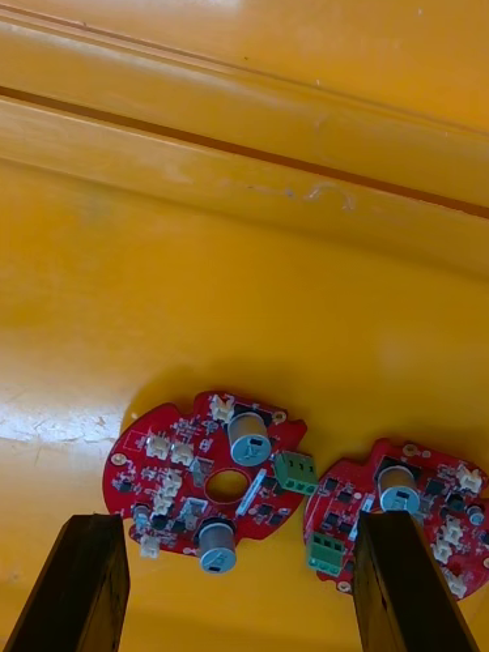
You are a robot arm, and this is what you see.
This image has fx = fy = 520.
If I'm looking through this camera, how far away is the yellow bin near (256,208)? 12.7 cm.
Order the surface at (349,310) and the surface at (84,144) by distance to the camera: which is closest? The surface at (84,144).
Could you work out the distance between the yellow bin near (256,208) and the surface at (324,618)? 24.3 cm.
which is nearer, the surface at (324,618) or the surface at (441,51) The surface at (441,51).
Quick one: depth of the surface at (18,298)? 20.6 cm.
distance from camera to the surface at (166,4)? 16.2 cm.
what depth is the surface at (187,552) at 24.8 cm.
